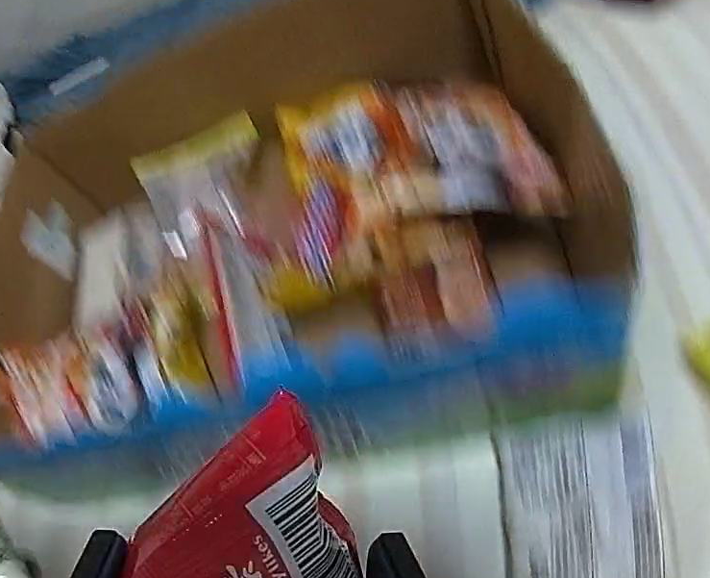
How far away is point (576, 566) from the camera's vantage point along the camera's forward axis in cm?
24.4

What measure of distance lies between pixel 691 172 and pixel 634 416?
157 millimetres

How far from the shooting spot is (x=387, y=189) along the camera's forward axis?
327 mm

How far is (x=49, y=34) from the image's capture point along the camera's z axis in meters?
1.46

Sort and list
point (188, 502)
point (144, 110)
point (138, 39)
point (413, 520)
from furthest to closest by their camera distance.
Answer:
point (138, 39)
point (144, 110)
point (413, 520)
point (188, 502)

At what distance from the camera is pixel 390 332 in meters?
0.30

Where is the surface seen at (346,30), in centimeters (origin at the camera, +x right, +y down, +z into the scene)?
(0.0, -17.6, 37.3)

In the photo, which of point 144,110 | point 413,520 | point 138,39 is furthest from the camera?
point 138,39

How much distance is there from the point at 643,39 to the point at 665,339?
23.7 cm

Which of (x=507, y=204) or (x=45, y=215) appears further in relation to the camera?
(x=45, y=215)

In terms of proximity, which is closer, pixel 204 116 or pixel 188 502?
pixel 188 502

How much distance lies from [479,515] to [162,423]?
159 mm

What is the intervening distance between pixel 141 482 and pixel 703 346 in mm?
312

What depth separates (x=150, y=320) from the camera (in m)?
0.35

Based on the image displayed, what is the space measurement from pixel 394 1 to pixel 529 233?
0.572 ft

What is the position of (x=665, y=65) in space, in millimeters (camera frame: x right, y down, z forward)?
(221, -165, 356)

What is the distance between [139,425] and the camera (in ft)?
0.79

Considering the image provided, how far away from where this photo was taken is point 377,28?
1.226ft

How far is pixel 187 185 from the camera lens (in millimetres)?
399

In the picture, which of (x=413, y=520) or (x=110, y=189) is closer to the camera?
(x=413, y=520)

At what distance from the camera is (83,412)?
330mm

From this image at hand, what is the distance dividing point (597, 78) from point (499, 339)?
0.27 meters

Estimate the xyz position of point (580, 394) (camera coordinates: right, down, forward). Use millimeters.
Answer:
(103, 43, 250)
